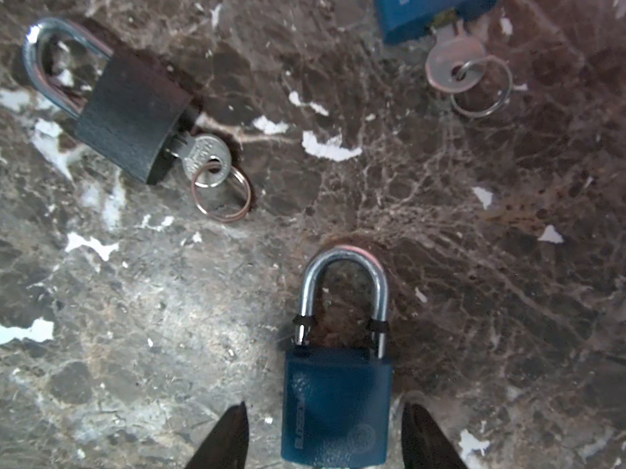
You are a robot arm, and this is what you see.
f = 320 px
<question>How much distance separates the camera from the blue padlock @ (336, 399)? Round it. Write numbers in words.</question>
<answer>Eleven centimetres.</answer>
<question>Estimate how far from the lens the shackle @ (345, 252) is. Round it. Write numbers in words.</question>
<answer>Eleven centimetres.</answer>
<question>Let me know the depth of the surface at (235, 270). Round it. Write numbers in words.</question>
<answer>Twelve centimetres.</answer>
<question>What's the depth to the surface at (300, 276)? Round it. Write numbers in words.</question>
<answer>Twelve centimetres.</answer>
<question>Can you tell how far the surface at (367, 302) is from the camera? Round it. Write numbers in words.</question>
<answer>Twelve centimetres.</answer>
<question>What depth does the camera see the surface at (520, 81) at? Round it. Write numbers in words.</question>
<answer>Eleven centimetres.</answer>
<question>Estimate the real-world distance between the blue padlock @ (336, 399) and the shackle @ (345, 252). Round it. Write numbers in words.</question>
<answer>Five centimetres.</answer>
